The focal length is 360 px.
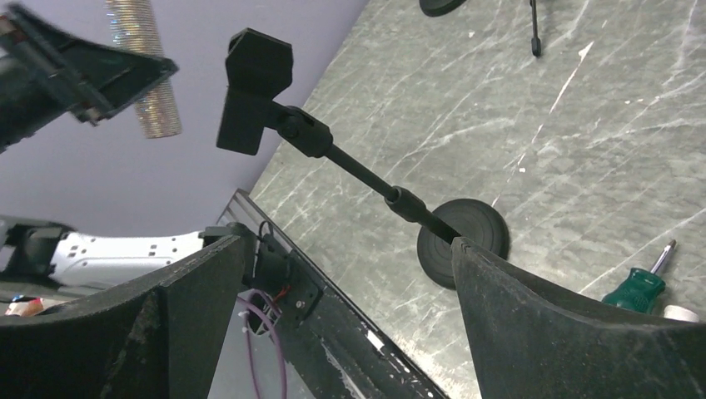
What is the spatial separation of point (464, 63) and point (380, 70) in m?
0.177

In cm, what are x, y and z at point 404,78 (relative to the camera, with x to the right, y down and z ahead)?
(7.6, -20.3, 61.3)

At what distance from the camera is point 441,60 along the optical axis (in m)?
0.572

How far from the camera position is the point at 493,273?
10.0cm

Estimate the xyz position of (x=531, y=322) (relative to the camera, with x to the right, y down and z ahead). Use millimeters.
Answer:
(37, 27, 77)

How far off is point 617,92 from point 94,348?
47.6 centimetres

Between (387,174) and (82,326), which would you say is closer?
(82,326)

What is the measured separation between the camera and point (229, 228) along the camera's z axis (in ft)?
1.692

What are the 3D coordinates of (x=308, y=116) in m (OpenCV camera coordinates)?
(-0.034, -0.055, 0.243)

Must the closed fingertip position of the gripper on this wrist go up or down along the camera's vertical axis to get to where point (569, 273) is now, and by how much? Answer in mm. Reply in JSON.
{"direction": "down", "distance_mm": 55}

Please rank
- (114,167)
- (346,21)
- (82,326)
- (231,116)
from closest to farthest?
1. (82,326)
2. (231,116)
3. (114,167)
4. (346,21)

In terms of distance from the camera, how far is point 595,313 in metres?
0.069

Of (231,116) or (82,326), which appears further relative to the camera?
(231,116)

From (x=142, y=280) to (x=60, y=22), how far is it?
2.186ft

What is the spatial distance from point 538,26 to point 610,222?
0.290 metres

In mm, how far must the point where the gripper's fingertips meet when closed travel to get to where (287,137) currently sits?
118

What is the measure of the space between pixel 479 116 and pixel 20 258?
629 mm

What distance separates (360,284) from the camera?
0.501 meters

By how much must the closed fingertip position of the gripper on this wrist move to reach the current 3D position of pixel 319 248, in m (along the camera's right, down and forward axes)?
(-0.059, 0.064, 0.435)

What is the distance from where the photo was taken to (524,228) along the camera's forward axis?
1.280 ft

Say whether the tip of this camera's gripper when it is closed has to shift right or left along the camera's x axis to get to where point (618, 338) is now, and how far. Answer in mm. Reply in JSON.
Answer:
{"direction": "right", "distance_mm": 43}

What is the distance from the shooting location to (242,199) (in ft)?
2.599

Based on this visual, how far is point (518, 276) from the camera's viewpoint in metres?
0.098

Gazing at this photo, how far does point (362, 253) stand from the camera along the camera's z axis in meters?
0.522

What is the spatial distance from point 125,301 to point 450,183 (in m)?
0.431

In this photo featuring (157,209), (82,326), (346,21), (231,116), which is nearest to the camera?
(82,326)

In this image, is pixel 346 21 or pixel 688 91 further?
pixel 346 21
